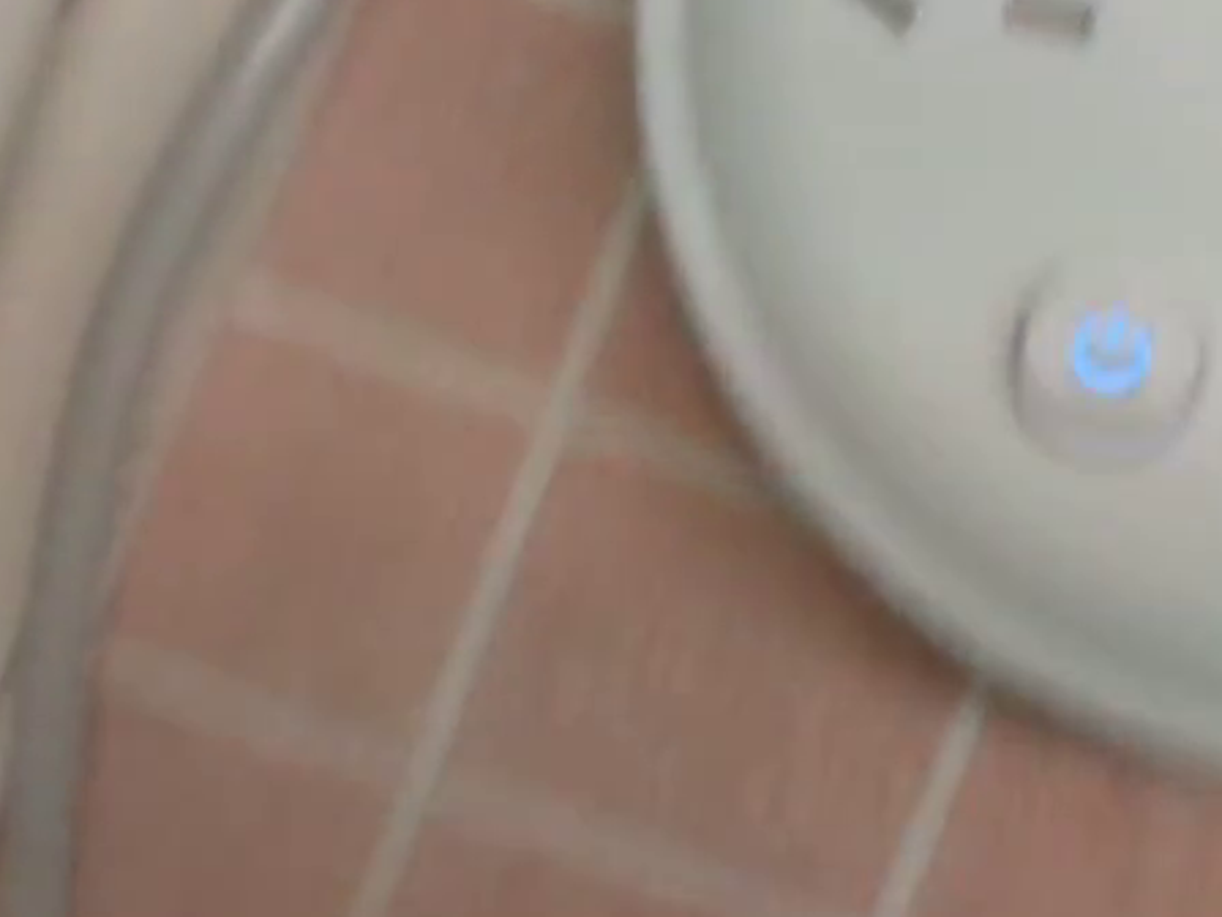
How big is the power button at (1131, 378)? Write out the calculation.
True span ≈ 1.5 cm
Edges: (1016, 361), (1200, 388)
Span in the image = √((1200 - 1016)² + (388 - 361)²) = 186 px
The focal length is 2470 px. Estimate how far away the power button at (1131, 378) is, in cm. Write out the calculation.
Distance from the camera = focal length × true span / span in the image = 2470 × 1.5 / 186 = 19.9 cm
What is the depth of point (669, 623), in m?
0.240
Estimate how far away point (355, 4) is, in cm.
23.9
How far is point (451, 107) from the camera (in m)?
0.239
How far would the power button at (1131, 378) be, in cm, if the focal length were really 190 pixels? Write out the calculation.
Distance from the camera = focal length × true span / span in the image = 190 × 1.5 / 186 = 1.5 cm
